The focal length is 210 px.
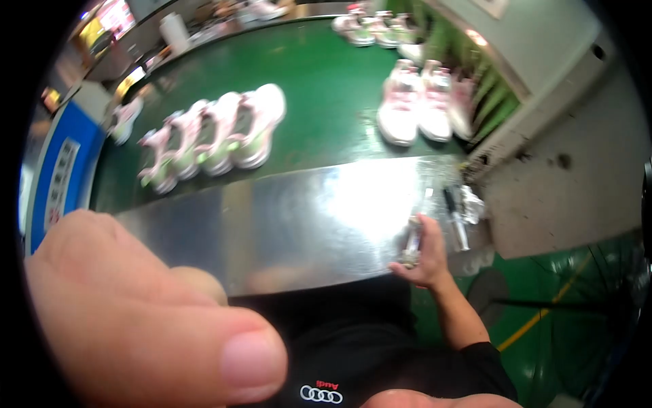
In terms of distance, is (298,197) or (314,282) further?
(298,197)

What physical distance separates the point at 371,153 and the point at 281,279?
0.333m

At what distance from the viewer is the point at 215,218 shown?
399mm

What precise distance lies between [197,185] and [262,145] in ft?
0.666

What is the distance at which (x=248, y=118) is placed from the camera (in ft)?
1.206

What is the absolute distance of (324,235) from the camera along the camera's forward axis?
391 mm

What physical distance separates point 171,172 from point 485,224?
2.533 ft

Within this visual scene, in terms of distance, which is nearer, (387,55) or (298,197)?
(298,197)

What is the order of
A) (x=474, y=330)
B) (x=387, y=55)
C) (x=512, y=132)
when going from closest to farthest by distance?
(x=512, y=132) → (x=474, y=330) → (x=387, y=55)

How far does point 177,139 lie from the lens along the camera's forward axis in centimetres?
35.1

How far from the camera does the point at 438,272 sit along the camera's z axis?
333 mm

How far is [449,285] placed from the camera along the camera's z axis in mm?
333

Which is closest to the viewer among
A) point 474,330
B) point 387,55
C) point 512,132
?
point 512,132

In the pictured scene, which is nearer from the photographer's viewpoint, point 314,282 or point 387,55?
point 314,282

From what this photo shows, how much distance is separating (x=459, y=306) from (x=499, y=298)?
102.7 cm

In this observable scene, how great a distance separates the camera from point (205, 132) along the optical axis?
0.356m

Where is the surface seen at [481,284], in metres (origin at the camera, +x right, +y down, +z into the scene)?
(0.823, 0.429, 0.949)

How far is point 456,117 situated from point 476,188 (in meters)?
0.198

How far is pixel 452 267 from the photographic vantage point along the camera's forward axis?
85.5 cm

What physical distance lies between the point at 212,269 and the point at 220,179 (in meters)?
0.215

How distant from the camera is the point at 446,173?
0.430 m

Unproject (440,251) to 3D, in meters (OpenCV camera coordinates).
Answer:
(0.179, 0.074, 0.334)

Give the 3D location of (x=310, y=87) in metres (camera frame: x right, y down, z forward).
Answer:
(-0.083, -0.362, 0.537)
